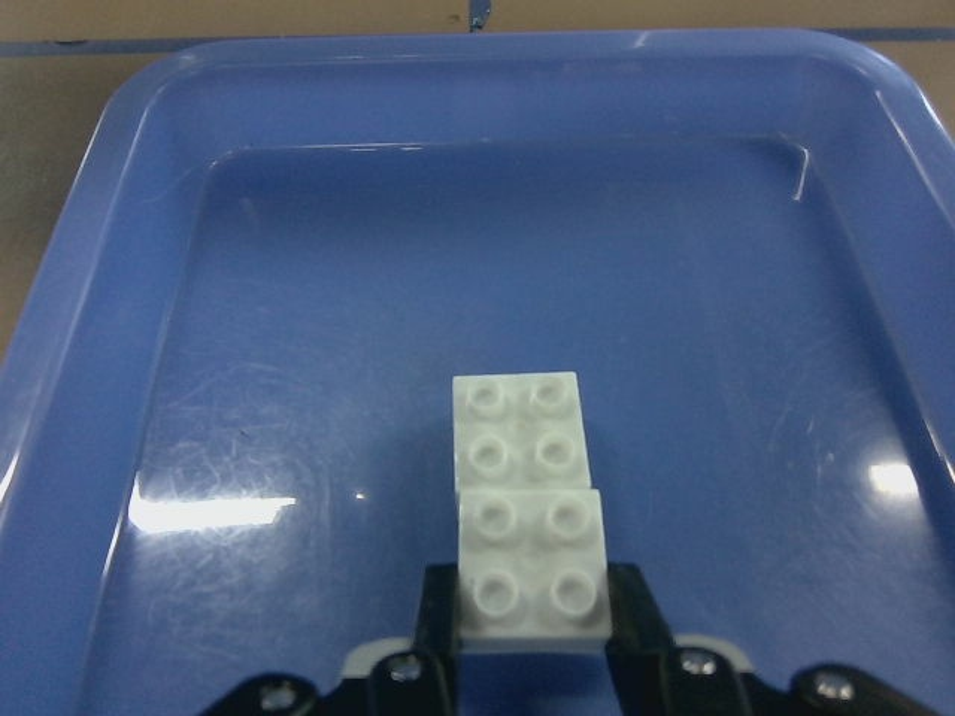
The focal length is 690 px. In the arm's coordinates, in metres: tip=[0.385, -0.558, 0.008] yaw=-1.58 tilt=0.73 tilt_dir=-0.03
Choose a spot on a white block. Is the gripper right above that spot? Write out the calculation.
White block: pixel (518, 424)
Where the gripper would land: (531, 607)
Gap right in the picture ≈ -0.002 m
Gap up in the picture ≈ 0.040 m
Picture right, in the arm's axes = (cos(yaw), sin(yaw)) = (cos(-1.58), sin(-1.58)) = (-0.009, -1.000)
Picture up, in the arm's axes = (-sin(yaw), cos(yaw)) = (1.000, -0.009)
Move = gap right × picture right + gap up × picture up = -0.002 × (-0.009, -1.000) + 0.040 × (1.000, -0.009) = (0.040, 0.002) m
Goal = tip + move = (0.385, -0.558) + (0.040, 0.002) = (0.425, -0.556) m
Distance to move = √(0.040² + 0.002²) = 0.040 m
Lined up (within 0.02 m)? 0.040 ≥ 0.02, so no
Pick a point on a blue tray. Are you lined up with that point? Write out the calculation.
Blue tray: pixel (309, 230)
Where the gripper would land: (531, 607)
Gap right in the picture ≈ -0.068 m
Gap up in the picture ≈ 0.125 m
Picture right, in the arm's axes = (cos(yaw), sin(yaw)) = (cos(-1.58), sin(-1.58)) = (-0.009, -1.000)
Picture up, in the arm's axes = (-sin(yaw), cos(yaw)) = (1.000, -0.009)
Move = gap right × picture right + gap up × picture up = -0.068 × (-0.009, -1.000) + 0.125 × (1.000, -0.009) = (0.126, 0.067) m
Goal = tip + move = (0.385, -0.558) + (0.126, 0.067) = (0.511, -0.491) m
Distance to move = √(0.126² + 0.067²) = 0.143 m
Lined up (within 0.02 m)? 0.143 ≥ 0.02, so no
